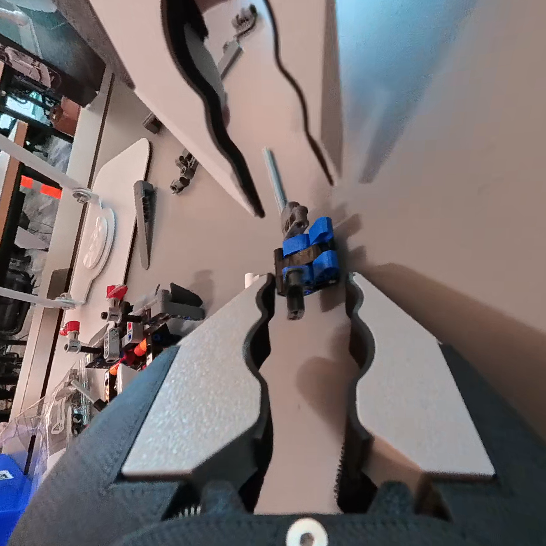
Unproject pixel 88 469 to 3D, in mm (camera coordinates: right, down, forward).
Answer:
(-35, 38, 63)

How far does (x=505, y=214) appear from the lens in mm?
112

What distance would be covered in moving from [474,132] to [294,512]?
180 mm

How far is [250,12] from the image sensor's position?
0.28 metres

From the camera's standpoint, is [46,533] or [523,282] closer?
[46,533]

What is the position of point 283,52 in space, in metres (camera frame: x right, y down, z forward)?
(0.005, -0.073, 0.123)

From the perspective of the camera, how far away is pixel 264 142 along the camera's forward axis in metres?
0.23

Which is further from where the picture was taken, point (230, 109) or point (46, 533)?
point (230, 109)

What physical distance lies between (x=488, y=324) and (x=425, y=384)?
0.05 m

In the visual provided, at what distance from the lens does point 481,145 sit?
12.5 cm

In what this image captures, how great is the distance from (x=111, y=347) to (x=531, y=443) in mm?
259

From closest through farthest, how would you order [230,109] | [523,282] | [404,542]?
[404,542]
[523,282]
[230,109]

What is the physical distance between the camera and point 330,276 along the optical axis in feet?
0.48

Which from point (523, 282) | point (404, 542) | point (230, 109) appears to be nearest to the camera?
point (404, 542)

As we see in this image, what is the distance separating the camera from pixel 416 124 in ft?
0.49

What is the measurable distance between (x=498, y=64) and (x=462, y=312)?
0.319ft

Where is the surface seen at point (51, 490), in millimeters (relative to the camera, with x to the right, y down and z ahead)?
(-39, 39, 60)

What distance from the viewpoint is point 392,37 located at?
17.4 cm

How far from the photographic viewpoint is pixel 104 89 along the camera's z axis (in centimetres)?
59.1

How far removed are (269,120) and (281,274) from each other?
12.8 cm

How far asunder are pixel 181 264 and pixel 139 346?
72mm

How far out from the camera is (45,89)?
165.70 inches
